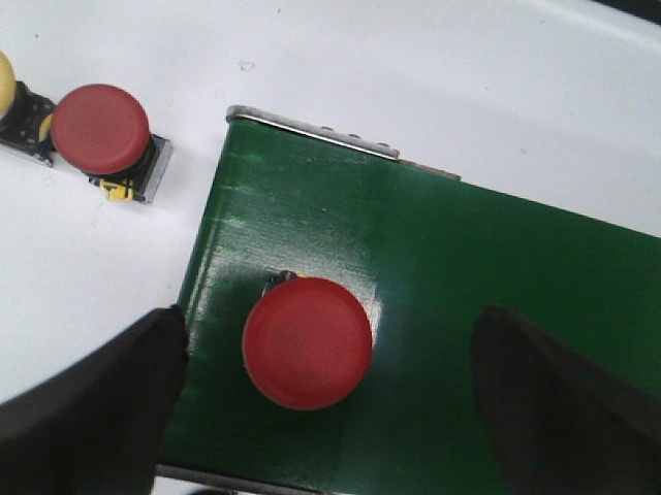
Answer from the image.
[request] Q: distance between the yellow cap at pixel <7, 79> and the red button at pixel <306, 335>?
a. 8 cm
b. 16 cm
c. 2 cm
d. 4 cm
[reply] b. 16 cm
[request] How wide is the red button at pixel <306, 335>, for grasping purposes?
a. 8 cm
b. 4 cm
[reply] b. 4 cm
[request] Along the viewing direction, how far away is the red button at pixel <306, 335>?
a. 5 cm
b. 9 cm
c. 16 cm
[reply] c. 16 cm
